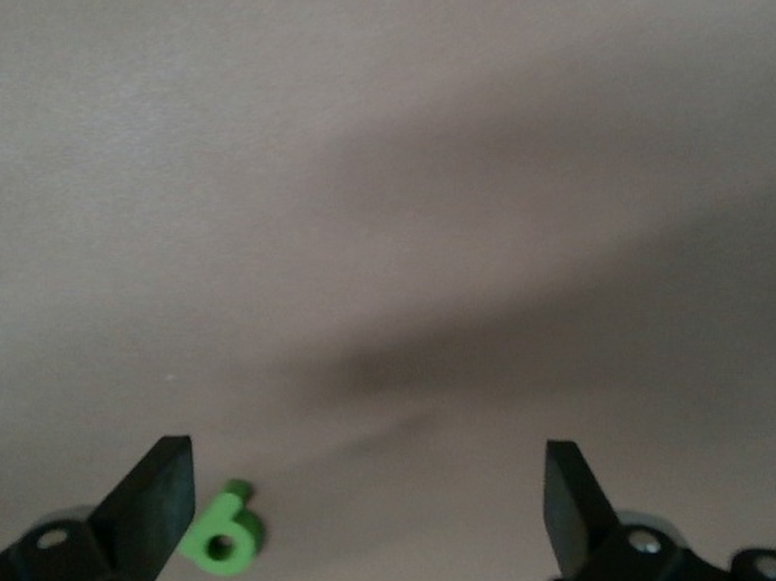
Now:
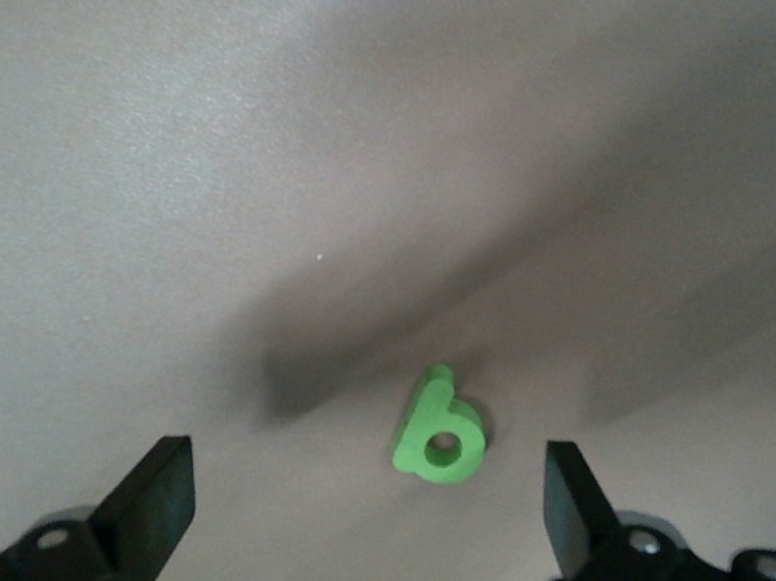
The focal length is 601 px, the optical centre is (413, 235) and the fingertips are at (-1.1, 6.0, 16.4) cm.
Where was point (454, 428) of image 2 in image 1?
[233, 533]
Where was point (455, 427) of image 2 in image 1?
[233, 533]
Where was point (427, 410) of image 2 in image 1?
[215, 514]
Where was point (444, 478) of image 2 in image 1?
[215, 570]
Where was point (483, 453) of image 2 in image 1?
[251, 558]
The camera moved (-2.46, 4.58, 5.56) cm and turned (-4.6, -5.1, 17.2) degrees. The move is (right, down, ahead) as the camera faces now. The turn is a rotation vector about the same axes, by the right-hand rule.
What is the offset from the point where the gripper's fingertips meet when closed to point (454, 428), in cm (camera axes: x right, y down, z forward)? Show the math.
In image 1: (233, 533)
Lens distortion: small
With the camera's turn undone = (233, 533) rotated by (4.6, 5.1, -17.2) degrees = (378, 501)
Parallax in x = 378 - 454 = -76 px
Pixels from centre = 378 - 413 = -35 px
Depth = (focal length * move right - pixels from centre * move ahead) / parallax = (601 * (-2.46) - (-35) * 5.56) / (-76) = (-1478.46 - (-194.6)) / (-76) = -1283.86 / (-76) = 16.9 cm
Right of the camera = (x - centre x) * depth / focal length = (454 - 413) * 16.9 / 601 = 1.2 cm
Down from the camera = (y - centre y) * depth / focal length = (428 - 235) * 16.9 / 601 = 5.4 cm
Offset = (right, down, depth) - fingertips = (1.2, 5.4, 16.9) - (-1.1, 6.0, 16.4) = (2.3, -0.6, 0.5) cm
Between the fingers? maybe
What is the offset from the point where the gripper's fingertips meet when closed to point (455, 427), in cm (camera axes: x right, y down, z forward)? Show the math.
In image 1: (233, 533)
Lens distortion: small
With the camera's turn undone = (233, 533) rotated by (4.6, 5.1, -17.2) degrees = (378, 501)
Parallax in x = 378 - 455 = -77 px
Pixels from centre = 378 - 413 = -35 px
Depth = (focal length * move right - pixels from centre * move ahead) / parallax = (601 * (-2.46) - (-35) * 5.56) / (-77) = (-1478.46 - (-194.6)) / (-77) = -1283.86 / (-77) = 16.7 cm
Right of the camera = (x - centre x) * depth / focal length = (455 - 413) * 16.7 / 601 = 1.2 cm
Down from the camera = (y - centre y) * depth / focal length = (427 - 235) * 16.7 / 601 = 5.3 cm
Offset = (right, down, depth) - fingertips = (1.2, 5.3, 16.7) - (-1.1, 6.0, 16.4) = (2.3, -0.7, 0.3) cm
Between the fingers? maybe
